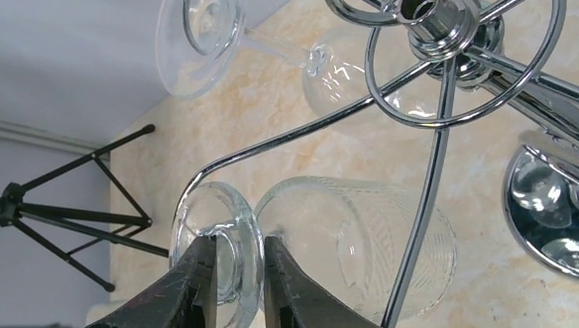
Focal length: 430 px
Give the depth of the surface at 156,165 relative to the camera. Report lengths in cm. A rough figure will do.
84 cm
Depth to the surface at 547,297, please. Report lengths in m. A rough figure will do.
0.38 m
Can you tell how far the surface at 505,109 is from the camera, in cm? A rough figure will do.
43 cm
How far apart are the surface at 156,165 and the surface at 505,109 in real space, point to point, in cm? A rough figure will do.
63 cm
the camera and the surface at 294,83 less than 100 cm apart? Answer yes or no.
yes
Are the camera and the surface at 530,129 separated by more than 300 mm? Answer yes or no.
yes
